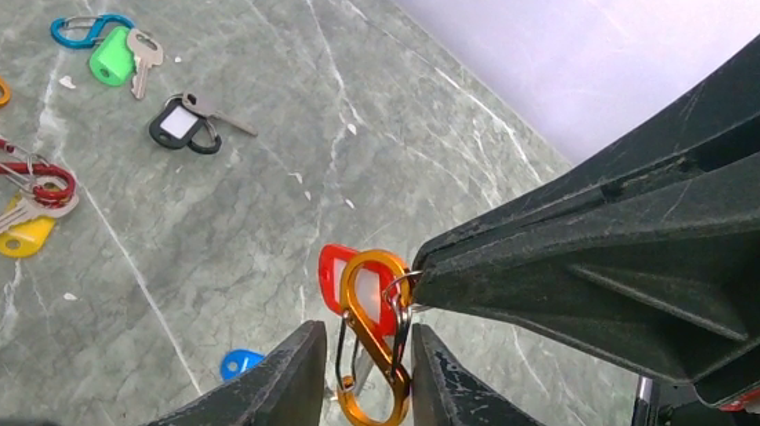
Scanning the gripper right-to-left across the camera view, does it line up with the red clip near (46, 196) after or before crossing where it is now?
after
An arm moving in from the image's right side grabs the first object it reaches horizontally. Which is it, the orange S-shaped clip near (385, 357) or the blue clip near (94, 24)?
the orange S-shaped clip
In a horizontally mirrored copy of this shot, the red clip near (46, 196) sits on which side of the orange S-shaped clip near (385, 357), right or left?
right
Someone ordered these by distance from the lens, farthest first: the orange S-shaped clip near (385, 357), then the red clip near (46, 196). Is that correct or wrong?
wrong
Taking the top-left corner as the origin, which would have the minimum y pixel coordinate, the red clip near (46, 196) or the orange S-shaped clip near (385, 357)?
the red clip
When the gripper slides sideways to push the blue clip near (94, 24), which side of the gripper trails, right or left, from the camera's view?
right
